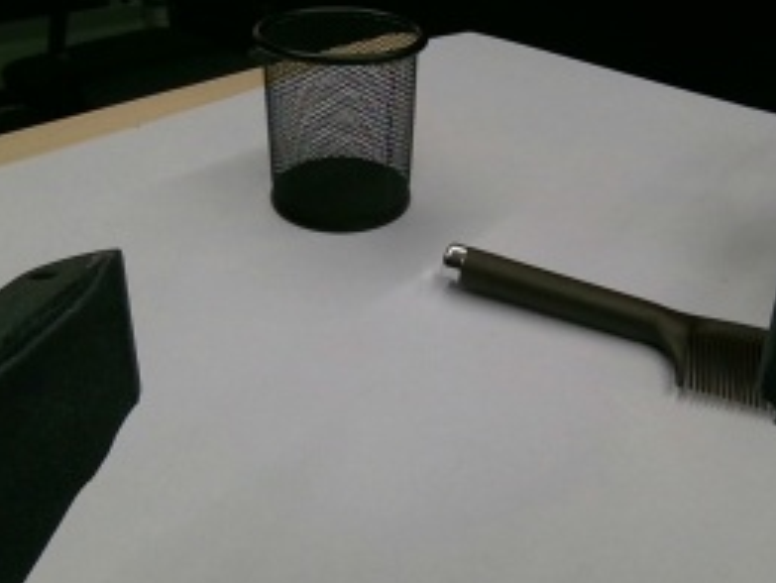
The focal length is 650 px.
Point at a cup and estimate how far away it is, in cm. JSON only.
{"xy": [343, 117], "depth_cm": 32.0}
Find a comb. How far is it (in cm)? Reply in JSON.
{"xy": [590, 304], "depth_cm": 29.5}
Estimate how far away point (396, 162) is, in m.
0.35
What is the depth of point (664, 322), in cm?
29.0
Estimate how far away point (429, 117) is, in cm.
50.1
